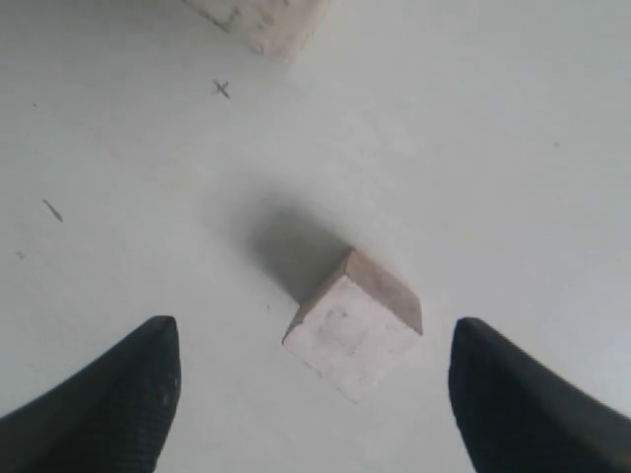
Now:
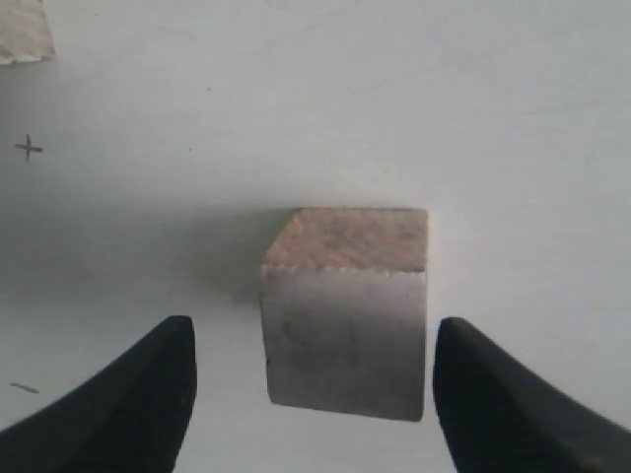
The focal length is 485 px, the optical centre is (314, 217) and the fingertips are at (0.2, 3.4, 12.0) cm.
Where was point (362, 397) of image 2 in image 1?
[337, 373]
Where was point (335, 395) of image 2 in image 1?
[324, 363]
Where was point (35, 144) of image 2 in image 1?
[227, 91]
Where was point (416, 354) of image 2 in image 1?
[387, 370]
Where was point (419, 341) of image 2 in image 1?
[391, 366]
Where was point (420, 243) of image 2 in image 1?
[419, 318]
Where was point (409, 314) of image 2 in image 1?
[397, 351]
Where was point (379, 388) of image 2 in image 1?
[351, 374]
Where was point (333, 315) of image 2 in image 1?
[359, 325]
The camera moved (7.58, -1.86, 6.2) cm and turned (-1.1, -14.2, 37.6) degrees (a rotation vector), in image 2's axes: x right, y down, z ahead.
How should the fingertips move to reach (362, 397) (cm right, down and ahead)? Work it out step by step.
Match in image 1: (337, 373)
Lens distortion: small
With the camera's turn undone = (337, 373) rotated by (1.1, 14.2, -37.6) degrees = (548, 285)
Shift in x = 548 - 362 = 186 px
Pixels from centre = 548 - 314 = 234 px
Depth = (focal length × move right - pixels from centre × move ahead) / shift = (485 × 7.58 - 234 × 6.2) / 186 = (3676.3 - 1450.8) / 186 = 2225.5 / 186 = 12.0 cm
Right of the camera = (x - centre x) × depth / focal length = (362 - 314) × 12.0 / 485 = 1.2 cm
Down from the camera = (y - centre y) × depth / focal length = (397 - 217) × 12.0 / 485 = 4.5 cm
From the fingertips = (right, down, depth) - fingertips = (1.2, 4.5, 12.0) - (0.2, 3.4, 12.0) = (1.0, 1.1, 0.0) cm
Between the fingers? yes
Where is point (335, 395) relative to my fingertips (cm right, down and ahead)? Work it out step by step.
Match in image 1: (324, 363)
Lens distortion: small
With the camera's turn undone = (324, 363) rotated by (1.1, 14.2, -37.6) degrees = (529, 284)
Shift in x = 529 - 335 = 194 px
Pixels from centre = 529 - 314 = 215 px
Depth = (focal length × move right - pixels from centre × move ahead) / shift = (485 × 7.58 - 215 × 6.2) / 194 = (3676.3 - 1333) / 194 = 2343.3 / 194 = 12.1 cm
Right of the camera = (x - centre x) × depth / focal length = (335 - 314) × 12.1 / 485 = 0.5 cm
Down from the camera = (y - centre y) × depth / focal length = (395 - 217) × 12.1 / 485 = 4.4 cm
From the fingertips = (right, down, depth) - fingertips = (0.5, 4.4, 12.1) - (0.2, 3.4, 12.0) = (0.3, 1.0, 0.1) cm
Between the fingers? maybe
